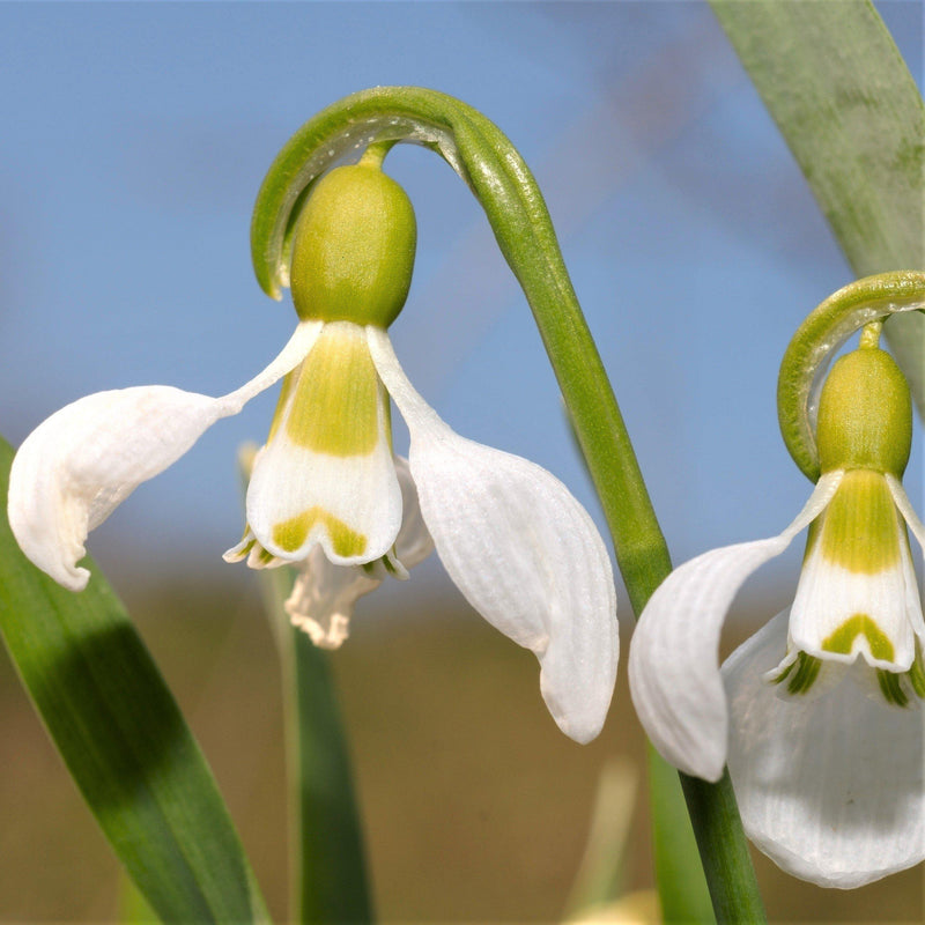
Next, the distance between the outer white petal near (x=517, y=553) and the flower bell near (x=350, y=470). Measure in centimeters.
1.1 cm
Hey, how wide's the flower bell near (x=350, y=470)?
A) 5.0 cm
B) 2.9 cm
B
From end to end, how long is the outer white petal near (x=517, y=553) in centimeters?
2.2 cm
